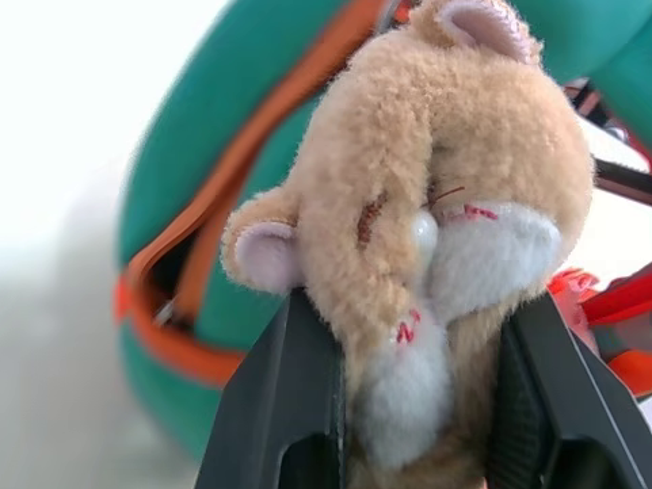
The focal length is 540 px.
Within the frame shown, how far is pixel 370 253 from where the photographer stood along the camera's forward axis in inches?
2.67

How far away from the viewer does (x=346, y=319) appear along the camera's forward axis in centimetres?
6.8

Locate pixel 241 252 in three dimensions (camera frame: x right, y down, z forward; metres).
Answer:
(-0.012, 0.001, 0.078)

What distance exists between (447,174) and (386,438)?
3.6 cm

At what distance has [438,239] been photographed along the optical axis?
0.231 ft

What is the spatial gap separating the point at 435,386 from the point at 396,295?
0.01m

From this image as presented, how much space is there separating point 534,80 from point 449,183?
21 mm

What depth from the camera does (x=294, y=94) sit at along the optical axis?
0.10m

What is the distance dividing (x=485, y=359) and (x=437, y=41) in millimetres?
47

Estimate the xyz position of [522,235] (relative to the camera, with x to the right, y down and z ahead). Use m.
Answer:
(0.026, -0.001, 0.069)

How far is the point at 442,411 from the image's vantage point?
0.230 feet

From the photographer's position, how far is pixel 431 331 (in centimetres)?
7.0

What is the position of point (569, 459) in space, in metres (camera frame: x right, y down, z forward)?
(0.027, 0.024, 0.058)

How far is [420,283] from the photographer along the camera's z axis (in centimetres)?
7.0

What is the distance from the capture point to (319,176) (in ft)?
0.24

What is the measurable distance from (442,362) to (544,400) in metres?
0.01

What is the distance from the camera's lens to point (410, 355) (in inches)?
2.70
